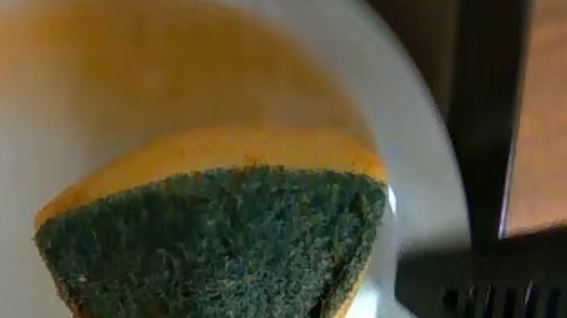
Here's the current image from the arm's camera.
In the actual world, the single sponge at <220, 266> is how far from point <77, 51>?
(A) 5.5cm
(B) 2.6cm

A

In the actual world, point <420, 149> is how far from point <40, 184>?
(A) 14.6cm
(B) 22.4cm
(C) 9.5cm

C

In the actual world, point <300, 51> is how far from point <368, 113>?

2.5cm

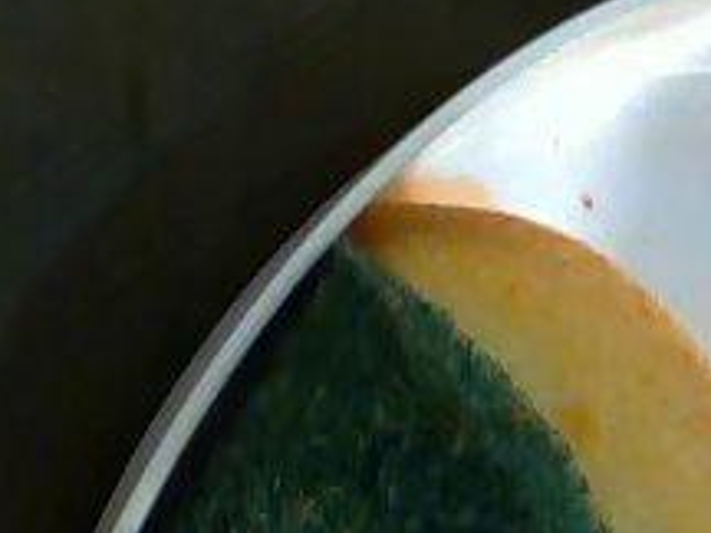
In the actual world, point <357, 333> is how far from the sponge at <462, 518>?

1.7cm

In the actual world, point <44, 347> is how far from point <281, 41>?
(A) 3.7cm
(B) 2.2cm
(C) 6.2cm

A

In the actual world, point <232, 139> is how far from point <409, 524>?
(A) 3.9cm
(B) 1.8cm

A

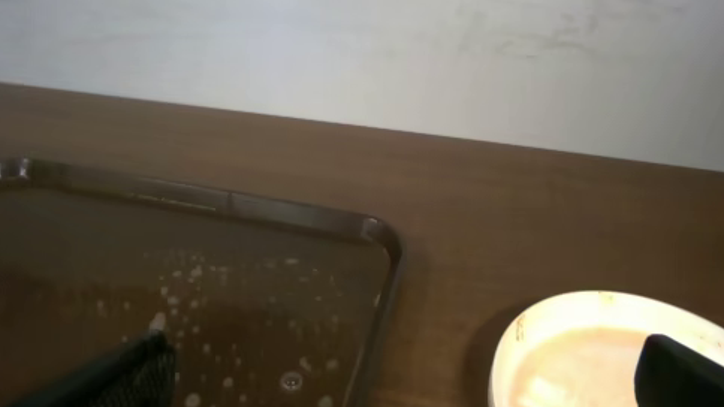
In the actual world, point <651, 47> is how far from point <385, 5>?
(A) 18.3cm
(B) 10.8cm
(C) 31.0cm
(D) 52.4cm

C

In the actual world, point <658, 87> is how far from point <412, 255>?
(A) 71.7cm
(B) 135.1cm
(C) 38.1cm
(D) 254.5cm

C

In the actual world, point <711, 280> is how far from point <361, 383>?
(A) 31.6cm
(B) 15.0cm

A

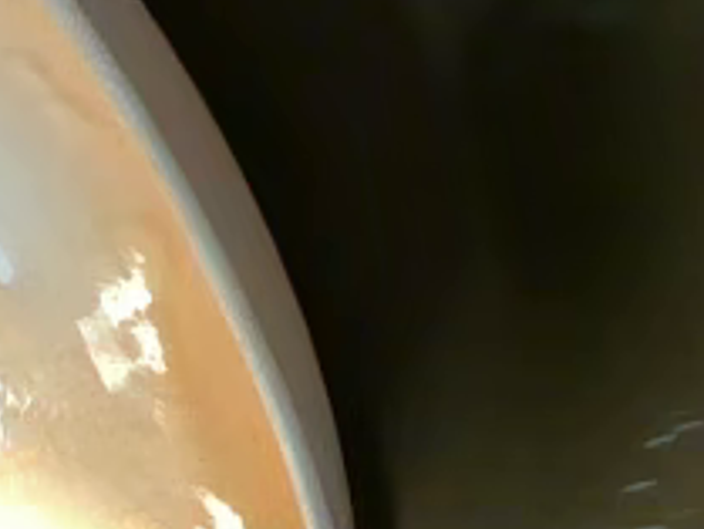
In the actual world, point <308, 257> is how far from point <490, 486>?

2.5cm

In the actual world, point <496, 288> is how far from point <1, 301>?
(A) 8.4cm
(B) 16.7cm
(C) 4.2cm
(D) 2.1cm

C

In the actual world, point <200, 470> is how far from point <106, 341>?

1.3cm

